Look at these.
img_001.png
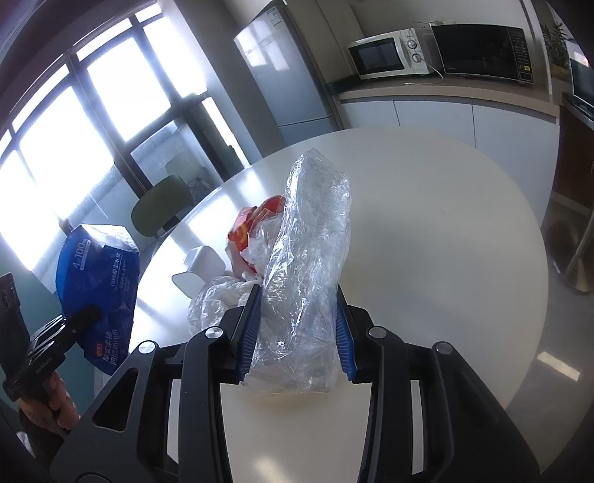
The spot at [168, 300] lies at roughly 13.7 inches from the camera.
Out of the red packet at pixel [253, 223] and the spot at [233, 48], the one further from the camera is the spot at [233, 48].
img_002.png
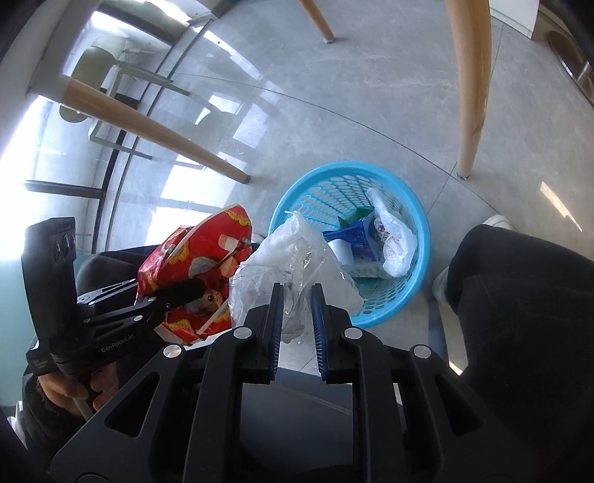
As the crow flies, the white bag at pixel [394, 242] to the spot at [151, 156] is 56.2 inches.
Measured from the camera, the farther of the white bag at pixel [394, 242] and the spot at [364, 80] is the spot at [364, 80].
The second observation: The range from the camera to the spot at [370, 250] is 17.7 inches.
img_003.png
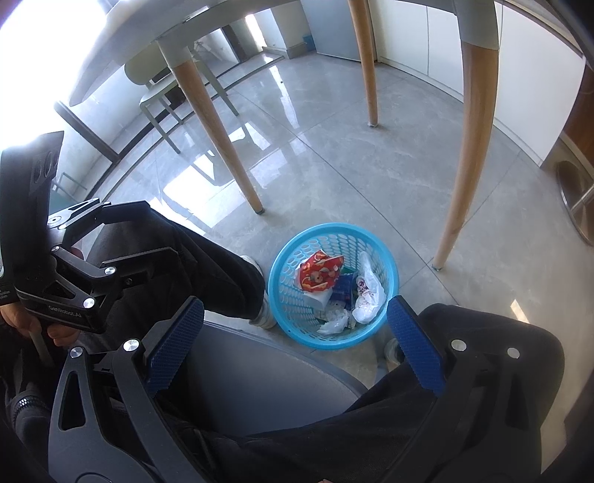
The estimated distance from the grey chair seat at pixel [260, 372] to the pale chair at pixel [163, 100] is 71.1 inches.
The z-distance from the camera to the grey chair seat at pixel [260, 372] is 9.3 inches.
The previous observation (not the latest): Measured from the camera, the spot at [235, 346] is 2.7 inches away.
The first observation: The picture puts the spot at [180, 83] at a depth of 59.0 inches.
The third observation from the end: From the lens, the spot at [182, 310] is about 12.4 inches away.
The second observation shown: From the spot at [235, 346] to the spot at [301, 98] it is 31.1 inches.
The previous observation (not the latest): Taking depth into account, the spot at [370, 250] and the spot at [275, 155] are 17.8 inches apart.
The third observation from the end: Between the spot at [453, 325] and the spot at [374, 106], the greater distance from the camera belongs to the spot at [374, 106].
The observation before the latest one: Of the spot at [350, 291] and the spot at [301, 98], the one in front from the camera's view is the spot at [350, 291].
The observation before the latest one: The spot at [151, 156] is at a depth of 45.7 inches.
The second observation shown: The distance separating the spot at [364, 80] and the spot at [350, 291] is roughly 27.8 inches.
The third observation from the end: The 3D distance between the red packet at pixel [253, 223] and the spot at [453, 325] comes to 9.2 inches.
